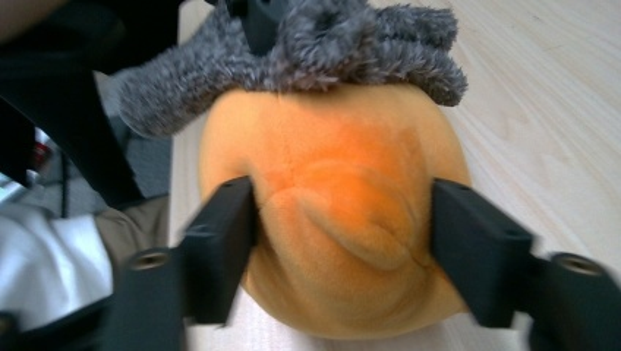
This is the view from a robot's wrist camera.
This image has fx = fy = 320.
### Locate the orange plush and estimate the distance from the camera (cm). (Use 'n/a' if it's out of view.)
(337, 205), 8 centimeters

